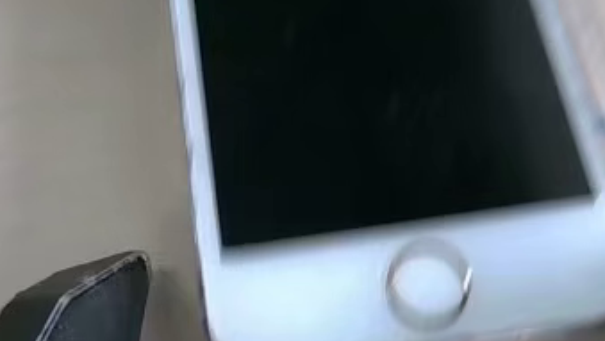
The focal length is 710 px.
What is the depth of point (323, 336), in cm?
8.8
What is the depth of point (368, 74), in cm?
10.1
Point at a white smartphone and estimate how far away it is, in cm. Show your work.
Location: (411, 188)
Endpoints: (183, 86), (571, 44)
Apparent size = √((571 − 183)² + (86 − 44)²) = 390 px
Real size ≈ 5.6 cm
Depth = focal length × real size / apparent size = 710 × 5.6 / 390 = 10.2 cm
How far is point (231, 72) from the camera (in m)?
0.100
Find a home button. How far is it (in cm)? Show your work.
Location: (430, 275)
Endpoints: (428, 240), (428, 329)
Apparent size = 329 − 240 = 89 px
Real size ≈ 1.2 cm
Depth = focal length × real size / apparent size = 710 × 1.2 / 89 = 9.6 cm
